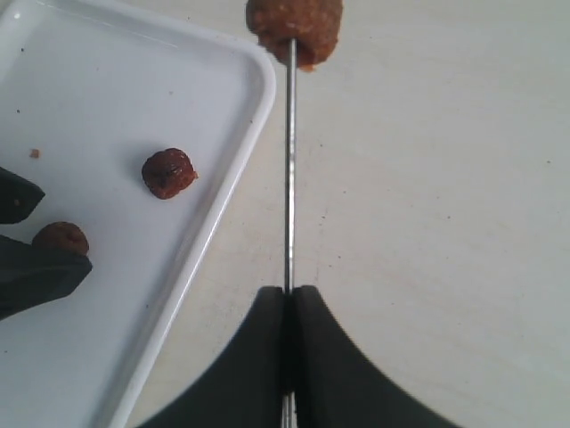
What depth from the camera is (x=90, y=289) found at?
0.234 meters

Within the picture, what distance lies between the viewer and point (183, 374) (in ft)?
0.706

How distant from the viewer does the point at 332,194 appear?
22.2 cm

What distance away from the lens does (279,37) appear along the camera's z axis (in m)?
0.100

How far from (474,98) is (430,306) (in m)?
0.105

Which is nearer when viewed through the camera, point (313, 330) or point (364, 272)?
point (313, 330)

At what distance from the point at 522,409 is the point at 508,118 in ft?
0.430

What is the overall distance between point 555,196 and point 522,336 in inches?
2.55

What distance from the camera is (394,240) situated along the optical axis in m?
0.211

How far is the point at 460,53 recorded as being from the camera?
228 millimetres

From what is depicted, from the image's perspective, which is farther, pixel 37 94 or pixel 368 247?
pixel 37 94

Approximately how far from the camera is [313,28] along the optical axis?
98mm

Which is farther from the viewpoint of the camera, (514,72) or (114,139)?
(114,139)

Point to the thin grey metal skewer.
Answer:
(289, 178)

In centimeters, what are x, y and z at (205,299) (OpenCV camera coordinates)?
(-4.0, 5.2, 22.2)

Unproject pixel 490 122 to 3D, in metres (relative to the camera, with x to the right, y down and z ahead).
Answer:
(0.101, -0.036, 0.217)

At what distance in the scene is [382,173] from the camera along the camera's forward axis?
0.220 m

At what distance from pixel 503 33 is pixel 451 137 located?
6.3 centimetres
